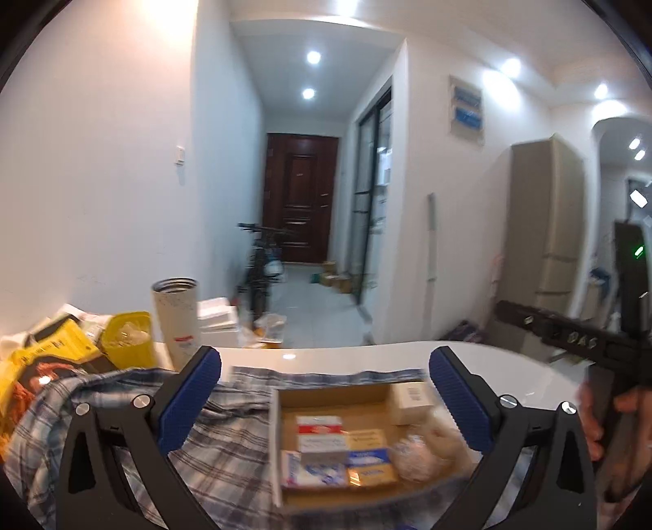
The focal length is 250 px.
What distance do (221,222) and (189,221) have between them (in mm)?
643

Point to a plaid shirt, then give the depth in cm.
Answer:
(228, 440), 26.4 cm

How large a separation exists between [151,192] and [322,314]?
1925 mm

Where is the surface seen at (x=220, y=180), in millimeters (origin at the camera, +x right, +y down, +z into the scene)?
(-830, -746, 1758)

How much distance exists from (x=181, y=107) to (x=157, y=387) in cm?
124.0

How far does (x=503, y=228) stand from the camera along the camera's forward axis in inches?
60.97

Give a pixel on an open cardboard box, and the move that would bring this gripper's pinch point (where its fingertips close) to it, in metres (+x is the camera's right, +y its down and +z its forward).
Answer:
[334, 393], offset (0.014, 0.139, 0.209)

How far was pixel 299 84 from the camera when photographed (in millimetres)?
2252

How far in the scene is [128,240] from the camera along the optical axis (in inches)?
28.00

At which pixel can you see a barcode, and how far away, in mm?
(414,393), 320 mm

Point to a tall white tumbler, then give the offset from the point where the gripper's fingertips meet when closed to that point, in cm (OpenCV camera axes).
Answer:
(175,320), offset (-23.7, 3.7, 21.1)

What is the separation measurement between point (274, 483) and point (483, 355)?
1.846ft

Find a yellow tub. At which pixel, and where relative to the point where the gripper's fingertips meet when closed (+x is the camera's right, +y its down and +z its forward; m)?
(127, 345), offset (-0.320, 0.078, 0.169)

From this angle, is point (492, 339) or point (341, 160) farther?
point (341, 160)

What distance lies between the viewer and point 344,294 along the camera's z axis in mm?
3034

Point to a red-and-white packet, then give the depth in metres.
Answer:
[319, 424], 0.278 metres

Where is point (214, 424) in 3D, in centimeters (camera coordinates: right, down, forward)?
(-15.8, 21.1, 28.4)

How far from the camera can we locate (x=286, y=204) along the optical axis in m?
3.92

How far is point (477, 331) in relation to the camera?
1.56 metres

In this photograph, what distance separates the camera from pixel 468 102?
1.25m

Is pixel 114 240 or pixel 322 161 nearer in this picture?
pixel 114 240

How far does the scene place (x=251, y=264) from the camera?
2.51 metres

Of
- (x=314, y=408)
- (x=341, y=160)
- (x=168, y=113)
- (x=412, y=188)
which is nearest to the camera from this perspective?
(x=314, y=408)
